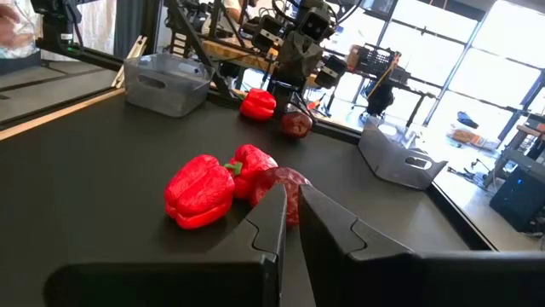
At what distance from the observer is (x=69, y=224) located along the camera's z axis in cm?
27.5

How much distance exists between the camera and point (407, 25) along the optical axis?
356.0 cm

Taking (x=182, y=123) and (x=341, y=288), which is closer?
(x=341, y=288)

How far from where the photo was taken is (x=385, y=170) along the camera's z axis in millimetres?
584

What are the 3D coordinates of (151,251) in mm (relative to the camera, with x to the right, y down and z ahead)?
(-119, 97, 275)

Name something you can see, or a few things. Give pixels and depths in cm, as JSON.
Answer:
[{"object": "maroon fruit", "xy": [295, 124], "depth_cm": 63.4}]

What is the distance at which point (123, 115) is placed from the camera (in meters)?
0.519

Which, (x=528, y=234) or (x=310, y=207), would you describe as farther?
(x=528, y=234)

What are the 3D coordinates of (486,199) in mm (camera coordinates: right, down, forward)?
(2475, 514, 3159)

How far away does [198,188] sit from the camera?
29.9cm

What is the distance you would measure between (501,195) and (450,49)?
1.944 metres

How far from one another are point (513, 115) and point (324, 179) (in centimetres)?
451.3

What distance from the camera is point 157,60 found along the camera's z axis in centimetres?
65.8

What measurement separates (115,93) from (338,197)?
516mm

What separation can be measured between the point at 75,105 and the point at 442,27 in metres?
4.268

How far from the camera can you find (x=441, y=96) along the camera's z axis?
3.766 meters

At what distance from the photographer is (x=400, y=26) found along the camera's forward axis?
11.783 ft

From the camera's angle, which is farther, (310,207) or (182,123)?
(182,123)
